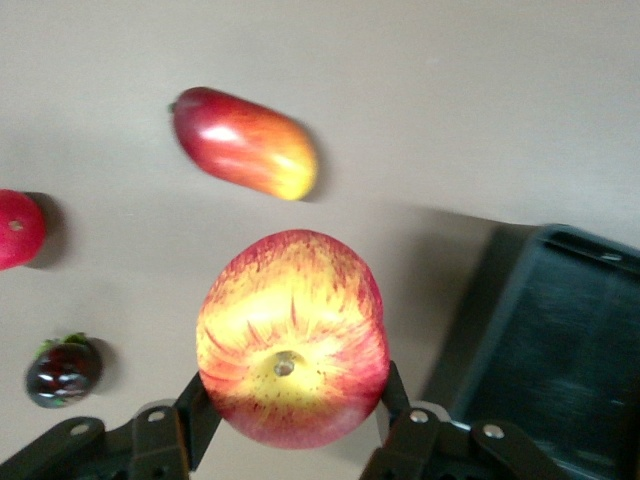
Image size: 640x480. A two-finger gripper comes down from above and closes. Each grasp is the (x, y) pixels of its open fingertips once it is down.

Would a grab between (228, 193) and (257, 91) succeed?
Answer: Yes

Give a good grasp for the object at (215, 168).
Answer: [[231, 195], [261, 90]]

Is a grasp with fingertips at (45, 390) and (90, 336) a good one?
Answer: Yes

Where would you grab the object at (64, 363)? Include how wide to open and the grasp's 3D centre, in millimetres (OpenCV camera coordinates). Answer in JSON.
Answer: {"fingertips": [[40, 345], [104, 390]], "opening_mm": 76, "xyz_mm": [-242, 119, 371]}

